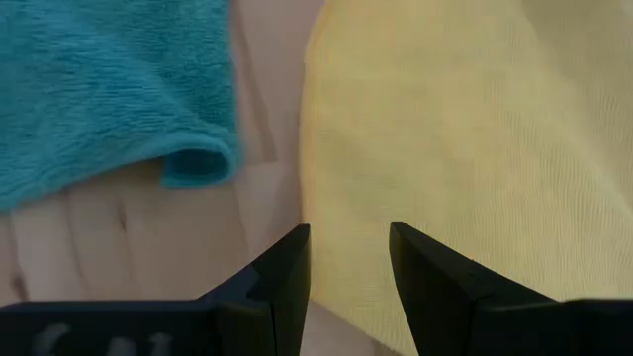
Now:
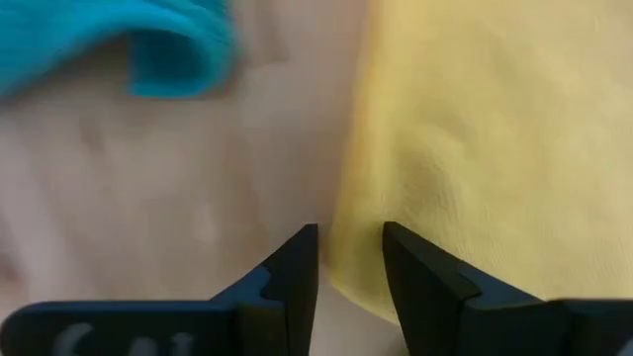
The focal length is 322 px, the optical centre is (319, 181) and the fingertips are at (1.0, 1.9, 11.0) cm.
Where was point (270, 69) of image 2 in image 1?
[264, 166]
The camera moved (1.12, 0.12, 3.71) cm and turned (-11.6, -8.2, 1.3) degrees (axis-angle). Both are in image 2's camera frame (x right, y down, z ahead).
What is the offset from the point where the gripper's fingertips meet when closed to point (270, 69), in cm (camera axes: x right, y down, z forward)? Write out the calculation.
In image 1: (264, 166)
Lens distortion: small
Corrected for the turn = (264, 166) rotated by (11.6, 8.2, -1.3) degrees = (309, 100)
Disparity in x = 309 - 270 = 39 px
Pixels from centre = 309 - 319 = -10 px
Depth = (focal length × move right - pixels from centre × move ahead) / disparity = (322 × 1.12 - (-10) × 3.71) / 39 = (360.64 - (-37.1)) / 39 = 397.74 / 39 = 10.2 cm
Right of the camera = (x - centre x) × depth / focal length = (270 - 319) × 10.2 / 322 = -1.6 cm
Down from the camera = (y - centre y) × depth / focal length = (69 - 181) × 10.2 / 322 = -3.5 cm
Offset = (right, down, depth) - fingertips = (-1.6, -3.5, 10.2) - (1.0, 1.9, 11.0) = (-2.6, -5.4, -0.8) cm
Would the fingertips close on that exact spot? no
